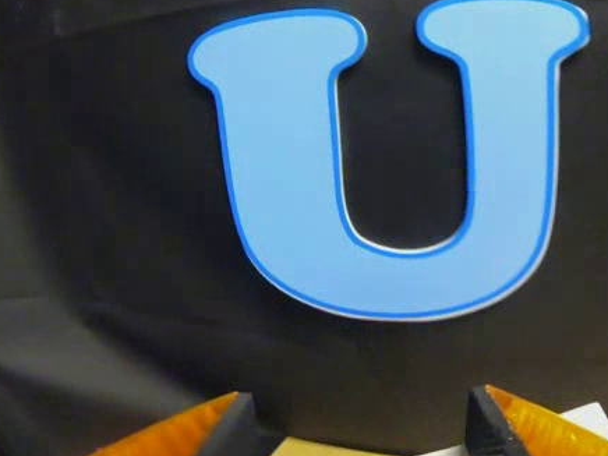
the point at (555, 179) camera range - 0.311 metres
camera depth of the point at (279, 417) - 0.567 metres
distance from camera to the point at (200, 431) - 0.129 metres
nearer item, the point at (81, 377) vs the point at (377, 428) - The point at (377, 428)
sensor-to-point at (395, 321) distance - 0.410 metres
